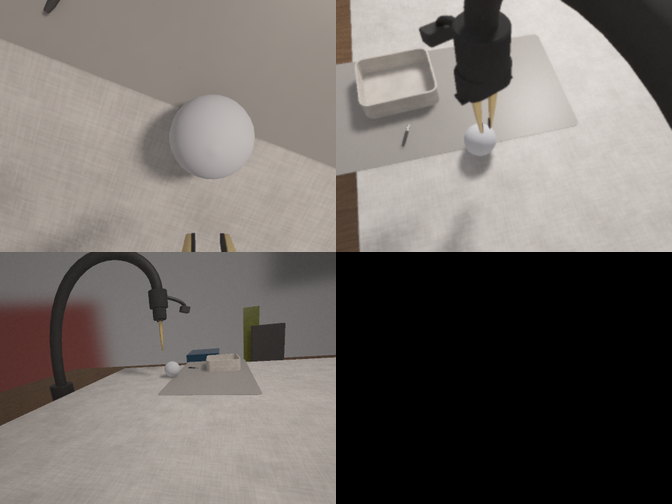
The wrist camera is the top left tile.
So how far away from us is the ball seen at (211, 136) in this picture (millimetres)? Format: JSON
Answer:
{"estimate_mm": 199}
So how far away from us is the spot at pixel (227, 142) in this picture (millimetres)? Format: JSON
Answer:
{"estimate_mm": 199}
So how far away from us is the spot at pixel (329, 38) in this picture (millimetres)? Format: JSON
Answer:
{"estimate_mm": 235}
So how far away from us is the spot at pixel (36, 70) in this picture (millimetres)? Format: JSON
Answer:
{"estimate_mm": 265}
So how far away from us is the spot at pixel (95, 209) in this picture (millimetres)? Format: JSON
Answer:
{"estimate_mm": 299}
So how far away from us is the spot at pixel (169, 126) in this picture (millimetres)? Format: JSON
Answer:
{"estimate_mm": 269}
